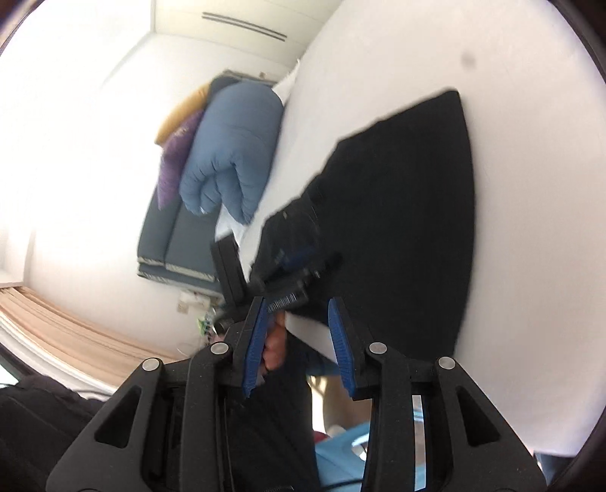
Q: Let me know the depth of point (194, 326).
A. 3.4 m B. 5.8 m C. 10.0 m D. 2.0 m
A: D
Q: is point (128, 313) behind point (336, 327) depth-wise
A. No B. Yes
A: B
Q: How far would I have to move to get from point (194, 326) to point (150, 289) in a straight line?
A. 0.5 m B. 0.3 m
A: A
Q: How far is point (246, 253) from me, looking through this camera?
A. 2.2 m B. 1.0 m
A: B
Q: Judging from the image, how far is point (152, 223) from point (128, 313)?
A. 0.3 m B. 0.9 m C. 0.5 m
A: B
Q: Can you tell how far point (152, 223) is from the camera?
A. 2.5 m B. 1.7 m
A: B
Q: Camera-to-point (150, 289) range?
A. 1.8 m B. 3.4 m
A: A
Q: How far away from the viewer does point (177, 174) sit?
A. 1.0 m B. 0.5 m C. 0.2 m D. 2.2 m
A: A
